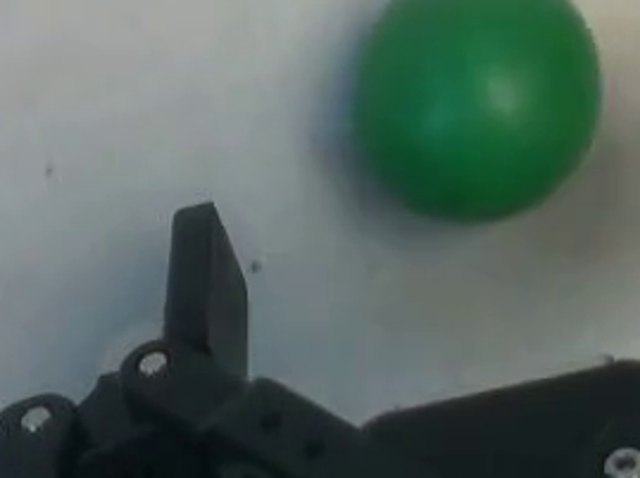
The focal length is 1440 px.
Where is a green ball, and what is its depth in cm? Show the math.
Pixel: (477, 84)
Edge pixels: (355, 90), (600, 90)
Apparent size = 600 − 355 = 245 px
True size ≈ 4.1 cm
Distance = focal length × true size ÷ apparent size = 1440 × 4.1 ÷ 245 = 24.1 cm
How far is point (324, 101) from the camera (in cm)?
27.4
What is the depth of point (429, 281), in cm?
29.4
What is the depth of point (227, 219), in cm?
28.5
